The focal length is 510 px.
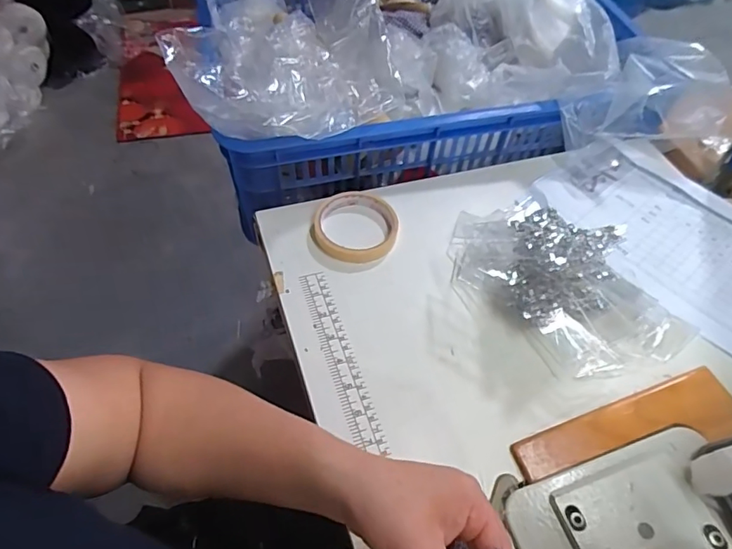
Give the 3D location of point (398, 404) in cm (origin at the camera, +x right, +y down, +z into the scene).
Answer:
(2.7, 11.1, 43.3)

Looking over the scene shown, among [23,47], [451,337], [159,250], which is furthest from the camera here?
[23,47]

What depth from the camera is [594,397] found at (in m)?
0.450

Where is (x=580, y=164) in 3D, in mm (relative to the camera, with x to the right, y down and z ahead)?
(266, -137, 631)

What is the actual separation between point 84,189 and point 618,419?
5.229ft

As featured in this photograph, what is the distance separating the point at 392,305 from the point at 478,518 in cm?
22.9

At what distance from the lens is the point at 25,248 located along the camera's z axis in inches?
56.26

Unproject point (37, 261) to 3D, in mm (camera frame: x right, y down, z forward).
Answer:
(-922, -36, 1422)

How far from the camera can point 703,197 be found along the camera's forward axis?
60.3cm

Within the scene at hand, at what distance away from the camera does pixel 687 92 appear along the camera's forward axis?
2.026 ft

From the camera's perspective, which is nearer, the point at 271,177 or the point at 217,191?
the point at 271,177

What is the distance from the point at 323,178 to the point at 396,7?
13.48 inches

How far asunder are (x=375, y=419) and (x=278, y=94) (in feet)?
1.060

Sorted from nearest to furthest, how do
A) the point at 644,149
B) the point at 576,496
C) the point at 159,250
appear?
the point at 576,496
the point at 644,149
the point at 159,250

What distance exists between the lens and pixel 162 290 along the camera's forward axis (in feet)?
4.780

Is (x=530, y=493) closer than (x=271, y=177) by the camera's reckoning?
Yes

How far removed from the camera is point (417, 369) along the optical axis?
453 mm

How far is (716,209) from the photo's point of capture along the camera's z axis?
59.2 centimetres

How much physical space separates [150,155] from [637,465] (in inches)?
66.02

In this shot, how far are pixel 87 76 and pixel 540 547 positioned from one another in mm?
2050

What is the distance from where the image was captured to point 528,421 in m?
0.434

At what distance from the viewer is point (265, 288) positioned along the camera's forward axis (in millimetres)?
1379
